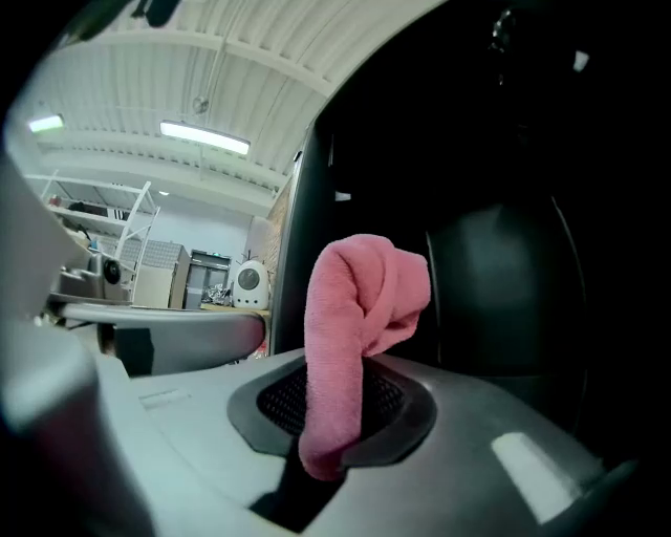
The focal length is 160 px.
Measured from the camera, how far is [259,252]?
2560 millimetres

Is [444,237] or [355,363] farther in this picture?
[444,237]

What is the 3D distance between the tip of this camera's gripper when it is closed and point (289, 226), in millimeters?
113

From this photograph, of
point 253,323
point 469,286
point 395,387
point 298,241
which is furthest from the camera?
point 469,286

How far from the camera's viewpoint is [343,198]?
19.9cm

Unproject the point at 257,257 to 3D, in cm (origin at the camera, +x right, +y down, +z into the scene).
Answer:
(-141.2, -22.8, 264.6)

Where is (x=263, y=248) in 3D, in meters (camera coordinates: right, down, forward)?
(-1.127, -0.343, 2.308)

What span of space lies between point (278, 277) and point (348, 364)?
0.10 m

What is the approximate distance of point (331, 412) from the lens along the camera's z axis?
0.06m

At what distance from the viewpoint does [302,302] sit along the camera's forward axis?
0.14m

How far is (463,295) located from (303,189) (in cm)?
32.5

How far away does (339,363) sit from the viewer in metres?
0.07

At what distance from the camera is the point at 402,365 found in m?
0.07

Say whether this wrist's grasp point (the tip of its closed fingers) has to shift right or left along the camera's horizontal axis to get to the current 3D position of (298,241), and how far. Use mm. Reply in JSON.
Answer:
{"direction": "left", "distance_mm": 30}

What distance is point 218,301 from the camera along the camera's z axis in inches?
40.84

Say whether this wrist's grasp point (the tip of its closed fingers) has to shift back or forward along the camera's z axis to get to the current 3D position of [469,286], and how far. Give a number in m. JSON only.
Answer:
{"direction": "forward", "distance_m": 0.142}

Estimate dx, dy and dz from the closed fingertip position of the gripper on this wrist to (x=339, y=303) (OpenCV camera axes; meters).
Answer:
(0.008, -0.036, -0.028)

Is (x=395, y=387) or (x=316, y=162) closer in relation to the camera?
(x=395, y=387)

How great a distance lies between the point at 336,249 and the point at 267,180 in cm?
289.9

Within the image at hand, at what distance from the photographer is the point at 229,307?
1097 mm

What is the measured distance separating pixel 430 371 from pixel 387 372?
2.1 cm

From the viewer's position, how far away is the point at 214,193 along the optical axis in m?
2.07

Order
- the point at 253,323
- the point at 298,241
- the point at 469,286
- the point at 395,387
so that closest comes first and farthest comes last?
1. the point at 395,387
2. the point at 253,323
3. the point at 298,241
4. the point at 469,286

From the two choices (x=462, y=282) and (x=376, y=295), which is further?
(x=462, y=282)

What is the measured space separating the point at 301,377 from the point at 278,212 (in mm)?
2218

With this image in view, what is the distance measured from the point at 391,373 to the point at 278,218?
2.10 m

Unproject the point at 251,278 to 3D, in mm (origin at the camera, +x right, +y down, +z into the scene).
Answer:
(-691, 66, 1189)
